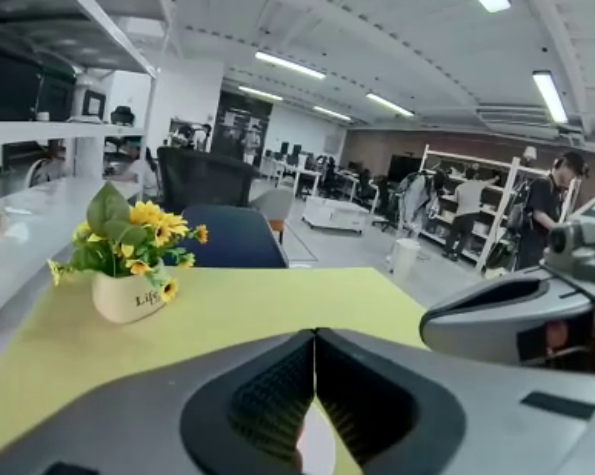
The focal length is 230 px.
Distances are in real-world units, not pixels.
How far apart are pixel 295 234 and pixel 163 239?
9.244 ft

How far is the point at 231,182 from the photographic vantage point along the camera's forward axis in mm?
1080

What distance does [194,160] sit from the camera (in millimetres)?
988

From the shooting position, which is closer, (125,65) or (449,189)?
(125,65)

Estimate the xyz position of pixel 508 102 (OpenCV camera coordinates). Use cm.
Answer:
(333.9, -208.9, 250.9)

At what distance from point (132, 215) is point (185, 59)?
570.7 centimetres

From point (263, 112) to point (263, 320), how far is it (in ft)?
17.881

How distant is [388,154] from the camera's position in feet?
16.244

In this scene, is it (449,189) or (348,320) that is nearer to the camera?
(348,320)

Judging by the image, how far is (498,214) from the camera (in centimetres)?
300.0

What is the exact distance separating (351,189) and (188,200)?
429.8cm

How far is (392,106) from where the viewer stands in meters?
4.047

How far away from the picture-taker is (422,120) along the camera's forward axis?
433.7 centimetres

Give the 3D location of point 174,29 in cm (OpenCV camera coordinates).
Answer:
(-214.0, -344.6, 280.8)

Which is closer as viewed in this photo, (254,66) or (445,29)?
(445,29)

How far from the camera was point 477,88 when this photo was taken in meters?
2.598

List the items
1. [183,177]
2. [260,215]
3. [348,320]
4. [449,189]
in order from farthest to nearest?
[449,189] > [183,177] > [260,215] > [348,320]

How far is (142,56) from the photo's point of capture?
3.189ft

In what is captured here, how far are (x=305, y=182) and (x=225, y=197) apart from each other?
4.095 m

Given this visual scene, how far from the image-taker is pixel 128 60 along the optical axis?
3.125 ft

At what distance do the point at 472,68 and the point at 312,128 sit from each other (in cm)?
348.0

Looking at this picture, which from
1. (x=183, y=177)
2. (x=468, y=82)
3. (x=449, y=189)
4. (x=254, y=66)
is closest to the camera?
(x=183, y=177)

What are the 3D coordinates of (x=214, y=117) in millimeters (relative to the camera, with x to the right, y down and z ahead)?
(-1922, -2704, 4752)
